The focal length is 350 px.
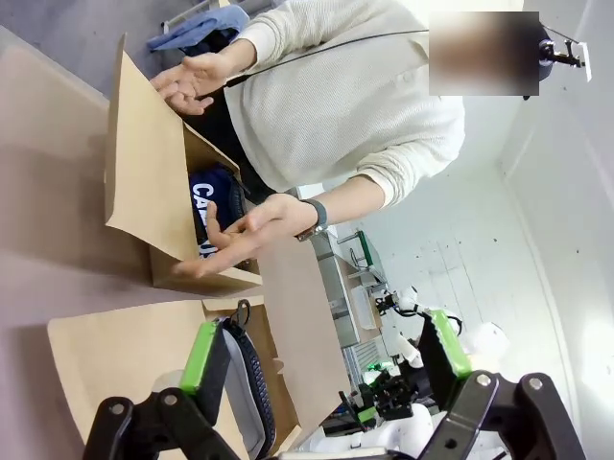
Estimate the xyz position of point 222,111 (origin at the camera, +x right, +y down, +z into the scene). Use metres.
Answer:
(-0.219, -0.319, 0.843)

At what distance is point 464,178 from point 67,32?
12.434ft

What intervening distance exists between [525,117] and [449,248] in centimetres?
155.2

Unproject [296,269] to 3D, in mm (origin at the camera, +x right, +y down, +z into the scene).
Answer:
(-29, 103, 1033)

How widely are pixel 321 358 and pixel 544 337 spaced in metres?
3.088

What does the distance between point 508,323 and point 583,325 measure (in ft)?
2.690

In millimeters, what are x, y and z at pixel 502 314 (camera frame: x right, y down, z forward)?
(1970, 804, 3072)

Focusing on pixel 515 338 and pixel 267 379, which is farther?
pixel 515 338

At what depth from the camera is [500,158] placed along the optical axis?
3386 mm

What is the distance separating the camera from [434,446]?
6.7 cm

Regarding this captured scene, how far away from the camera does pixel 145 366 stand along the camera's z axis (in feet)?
0.944

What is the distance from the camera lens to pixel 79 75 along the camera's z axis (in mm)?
1329

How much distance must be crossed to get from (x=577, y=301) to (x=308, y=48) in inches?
123.70

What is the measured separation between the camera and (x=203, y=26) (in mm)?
1815

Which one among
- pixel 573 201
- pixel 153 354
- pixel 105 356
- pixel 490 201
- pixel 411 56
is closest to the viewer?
pixel 105 356

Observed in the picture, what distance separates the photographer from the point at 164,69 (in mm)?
2139

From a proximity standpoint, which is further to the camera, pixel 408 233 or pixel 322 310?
pixel 408 233

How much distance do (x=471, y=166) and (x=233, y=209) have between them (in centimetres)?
357.3

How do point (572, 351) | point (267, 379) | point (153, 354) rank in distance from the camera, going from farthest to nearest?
point (572, 351) > point (267, 379) > point (153, 354)

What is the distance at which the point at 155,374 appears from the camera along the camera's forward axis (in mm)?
294

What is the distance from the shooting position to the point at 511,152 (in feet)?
10.107

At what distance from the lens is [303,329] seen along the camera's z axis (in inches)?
35.95

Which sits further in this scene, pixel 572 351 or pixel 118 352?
pixel 572 351
